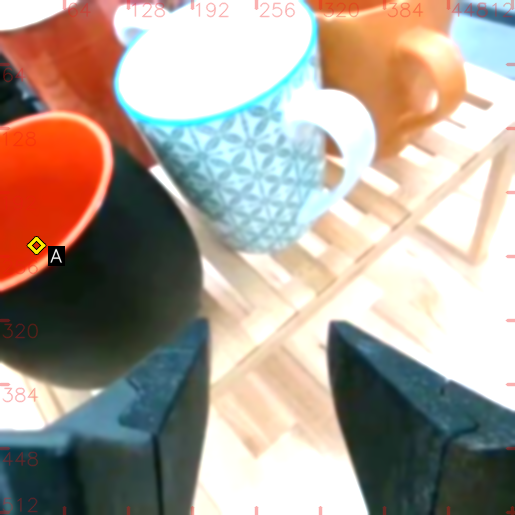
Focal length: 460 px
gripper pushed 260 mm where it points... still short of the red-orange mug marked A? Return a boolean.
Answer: false
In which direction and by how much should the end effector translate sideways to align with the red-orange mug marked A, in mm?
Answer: Close to 106 mm left.
